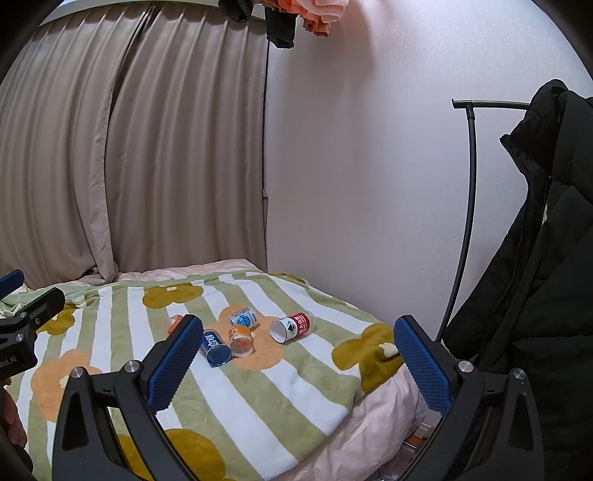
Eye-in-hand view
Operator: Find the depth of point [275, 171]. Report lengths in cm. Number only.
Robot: 125.6
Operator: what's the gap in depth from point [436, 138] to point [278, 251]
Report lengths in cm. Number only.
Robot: 76.9
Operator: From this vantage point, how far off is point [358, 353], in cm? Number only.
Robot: 49.2
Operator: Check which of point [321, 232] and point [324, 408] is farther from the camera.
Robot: point [321, 232]
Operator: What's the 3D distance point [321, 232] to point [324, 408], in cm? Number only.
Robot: 77.2
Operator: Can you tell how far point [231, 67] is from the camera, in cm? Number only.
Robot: 108.0
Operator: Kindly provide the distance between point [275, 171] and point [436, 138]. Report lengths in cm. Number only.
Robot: 90.4
